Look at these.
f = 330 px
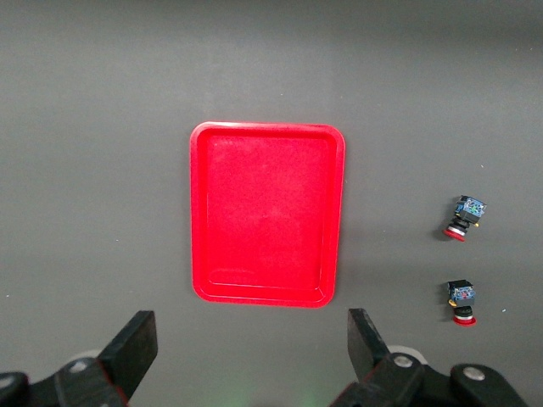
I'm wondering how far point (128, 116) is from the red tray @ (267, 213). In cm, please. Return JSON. {"estimate_cm": 30.7}
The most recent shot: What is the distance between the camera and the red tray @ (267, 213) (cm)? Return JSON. {"estimate_cm": 61.0}
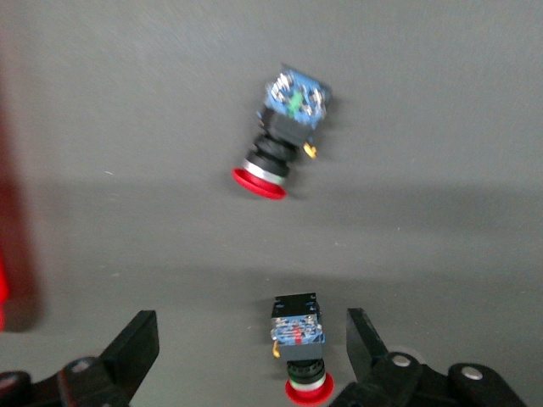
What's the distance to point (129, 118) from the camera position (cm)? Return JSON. {"estimate_cm": 23.5}
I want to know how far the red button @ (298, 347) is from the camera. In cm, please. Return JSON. {"estimate_cm": 23.9}
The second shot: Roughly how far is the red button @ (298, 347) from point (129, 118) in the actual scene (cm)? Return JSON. {"estimate_cm": 20.6}
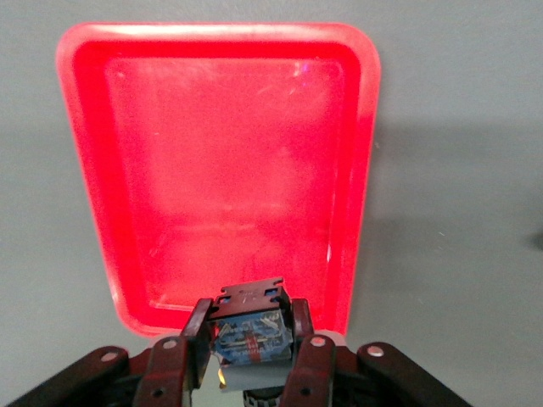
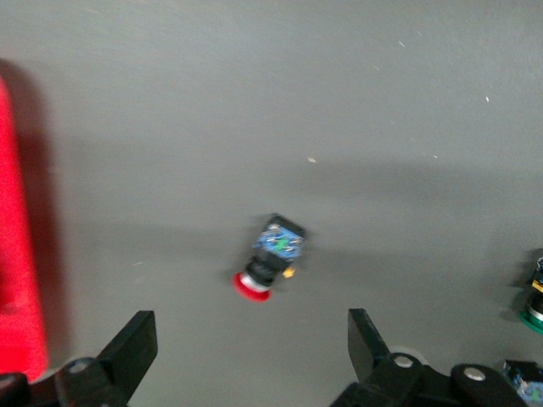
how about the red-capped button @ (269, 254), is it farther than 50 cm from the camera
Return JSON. {"estimate": false}
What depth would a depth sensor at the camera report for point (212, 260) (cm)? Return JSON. {"estimate_cm": 32.6}
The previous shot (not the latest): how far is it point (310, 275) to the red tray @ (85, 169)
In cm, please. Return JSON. {"estimate_cm": 25.5}
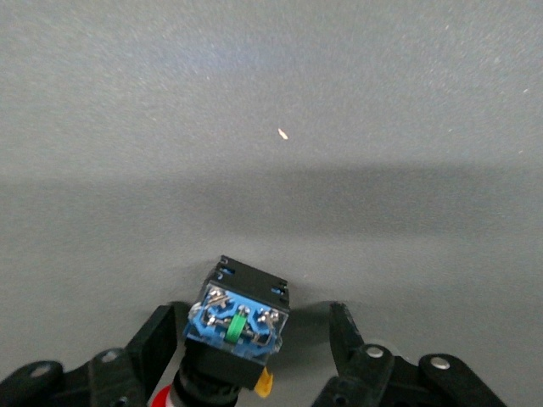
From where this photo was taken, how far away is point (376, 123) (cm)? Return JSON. {"estimate_cm": 13.4}
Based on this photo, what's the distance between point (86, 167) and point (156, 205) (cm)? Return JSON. {"estimate_cm": 3.4}
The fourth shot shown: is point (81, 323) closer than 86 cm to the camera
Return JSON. {"estimate": true}
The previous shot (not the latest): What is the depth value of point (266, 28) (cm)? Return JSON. {"estimate_cm": 25.6}
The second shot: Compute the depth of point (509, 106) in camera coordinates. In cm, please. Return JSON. {"estimate_cm": 20.5}
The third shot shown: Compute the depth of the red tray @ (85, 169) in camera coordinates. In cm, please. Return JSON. {"estimate_cm": 31.3}
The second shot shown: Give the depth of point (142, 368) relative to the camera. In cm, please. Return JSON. {"estimate_cm": 13.4}
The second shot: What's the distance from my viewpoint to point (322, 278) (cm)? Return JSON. {"estimate_cm": 25.5}
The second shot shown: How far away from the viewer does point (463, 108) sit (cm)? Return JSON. {"estimate_cm": 20.9}
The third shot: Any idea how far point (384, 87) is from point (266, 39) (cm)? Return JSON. {"estimate_cm": 10.9}
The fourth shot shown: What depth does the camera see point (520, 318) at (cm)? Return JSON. {"estimate_cm": 33.0}
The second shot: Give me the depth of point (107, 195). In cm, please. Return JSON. {"estimate_cm": 25.5}
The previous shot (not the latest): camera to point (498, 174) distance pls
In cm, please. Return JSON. {"estimate_cm": 28.6}
